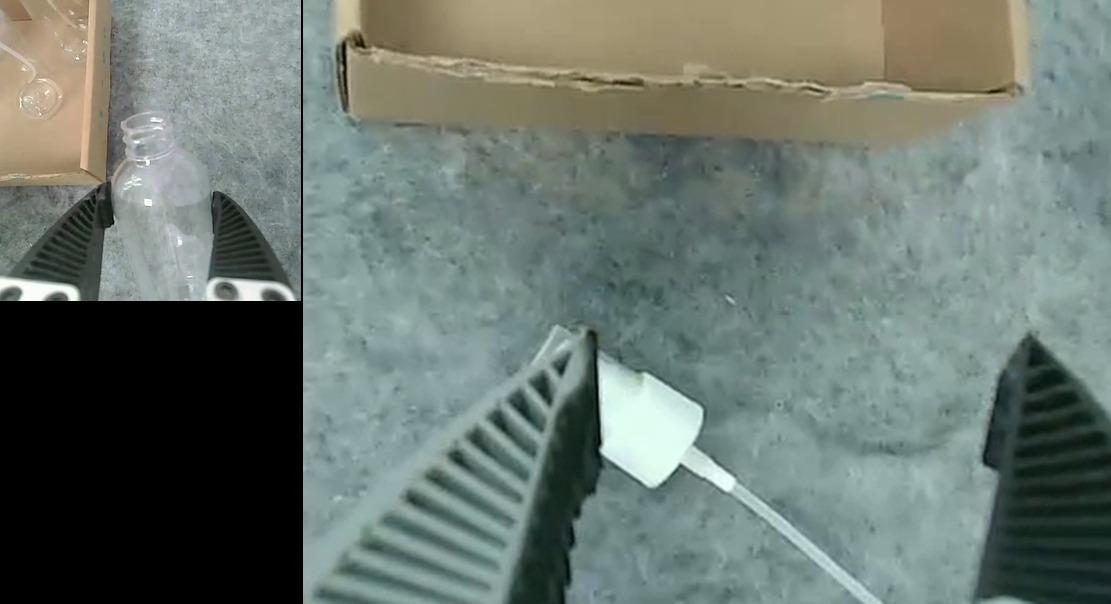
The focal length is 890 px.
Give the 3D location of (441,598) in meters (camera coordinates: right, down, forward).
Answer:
(-0.026, 0.029, 0.087)

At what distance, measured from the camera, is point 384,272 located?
21.2 cm

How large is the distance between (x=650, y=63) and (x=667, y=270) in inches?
2.36

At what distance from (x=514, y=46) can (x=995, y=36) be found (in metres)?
0.128

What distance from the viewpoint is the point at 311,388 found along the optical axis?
20.7 centimetres

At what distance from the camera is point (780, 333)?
0.244 meters

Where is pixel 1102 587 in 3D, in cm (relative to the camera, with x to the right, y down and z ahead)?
(3.8, 2.7, 8.7)

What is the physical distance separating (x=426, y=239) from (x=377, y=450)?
5.1 centimetres

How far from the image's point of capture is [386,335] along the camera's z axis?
8.34 inches

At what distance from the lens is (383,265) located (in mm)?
212

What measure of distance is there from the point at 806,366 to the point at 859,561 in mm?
54

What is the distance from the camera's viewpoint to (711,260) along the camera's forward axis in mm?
238

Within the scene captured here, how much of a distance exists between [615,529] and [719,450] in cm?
3.4

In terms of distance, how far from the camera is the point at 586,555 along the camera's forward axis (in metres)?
0.222

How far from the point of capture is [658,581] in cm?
22.8

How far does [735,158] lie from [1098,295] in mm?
123

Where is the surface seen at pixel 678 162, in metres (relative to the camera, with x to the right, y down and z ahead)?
(-0.008, -0.038, 0.239)

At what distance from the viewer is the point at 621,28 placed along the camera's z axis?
24.6cm
